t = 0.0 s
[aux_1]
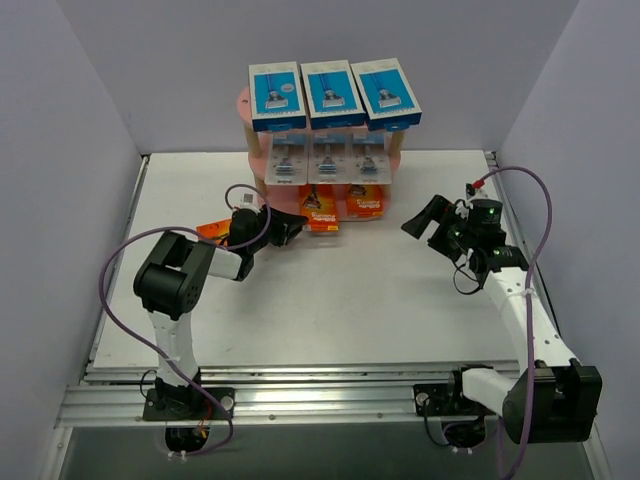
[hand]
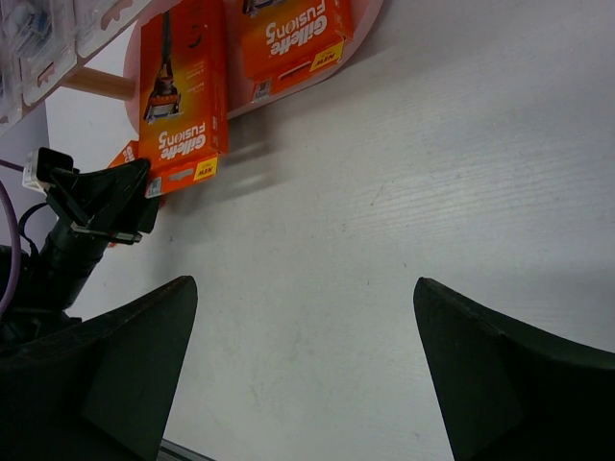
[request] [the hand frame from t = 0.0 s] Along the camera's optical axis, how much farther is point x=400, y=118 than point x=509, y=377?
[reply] 23.0 cm
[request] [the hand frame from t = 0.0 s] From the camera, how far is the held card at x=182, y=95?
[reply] 36.7 cm
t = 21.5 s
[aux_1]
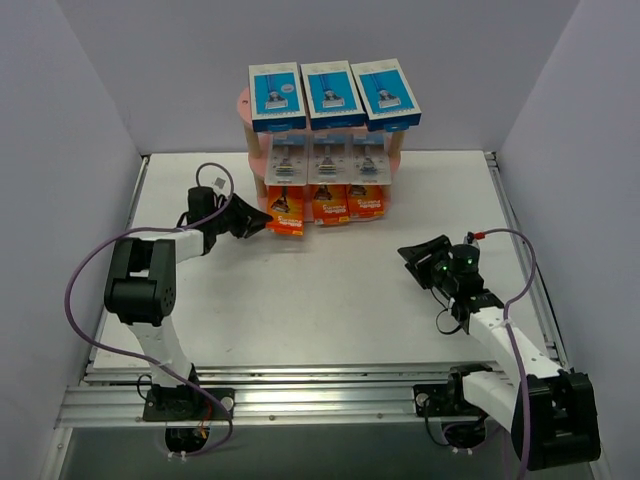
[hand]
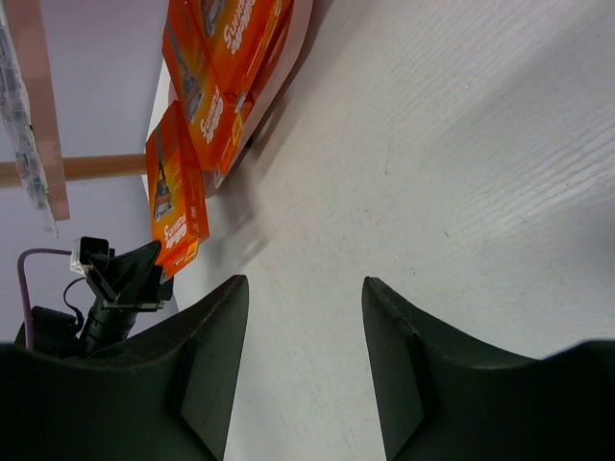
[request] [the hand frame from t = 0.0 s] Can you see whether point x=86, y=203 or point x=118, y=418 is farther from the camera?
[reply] point x=86, y=203
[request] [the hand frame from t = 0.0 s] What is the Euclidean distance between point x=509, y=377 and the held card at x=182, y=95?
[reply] 37.0 cm
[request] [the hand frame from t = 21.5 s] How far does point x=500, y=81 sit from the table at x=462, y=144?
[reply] 3.5 cm
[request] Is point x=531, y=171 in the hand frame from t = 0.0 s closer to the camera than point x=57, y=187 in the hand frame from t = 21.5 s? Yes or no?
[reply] yes
